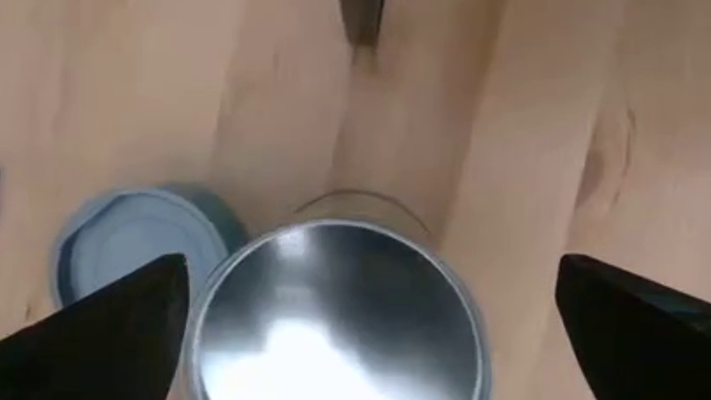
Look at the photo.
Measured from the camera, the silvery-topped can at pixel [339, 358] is 127 mm away.
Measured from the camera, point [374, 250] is 124 mm away.
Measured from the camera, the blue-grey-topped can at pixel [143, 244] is 195 mm away.
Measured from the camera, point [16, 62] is 217 mm away.
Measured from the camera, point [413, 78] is 212 mm away.
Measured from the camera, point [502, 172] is 213 mm away.
